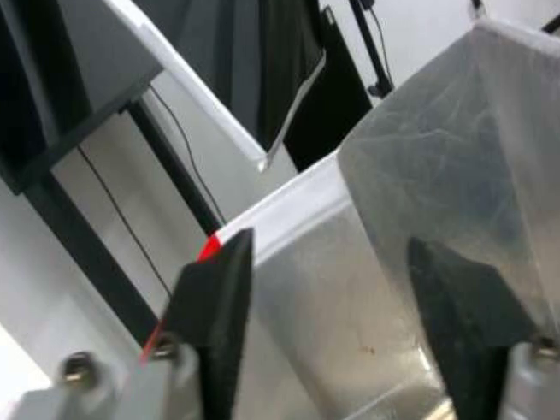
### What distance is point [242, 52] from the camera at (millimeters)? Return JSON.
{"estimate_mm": 796}

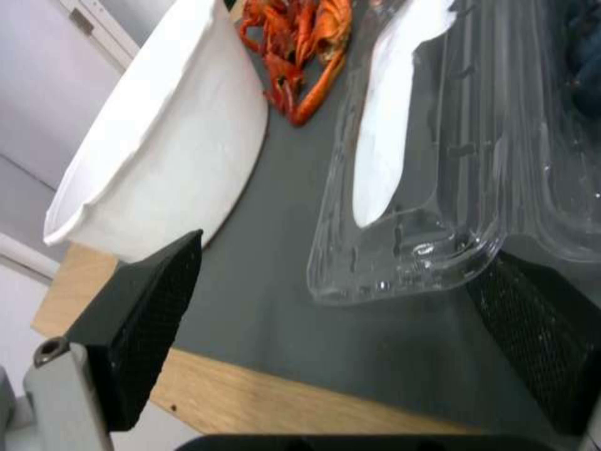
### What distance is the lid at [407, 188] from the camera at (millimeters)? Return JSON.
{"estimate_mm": 152}

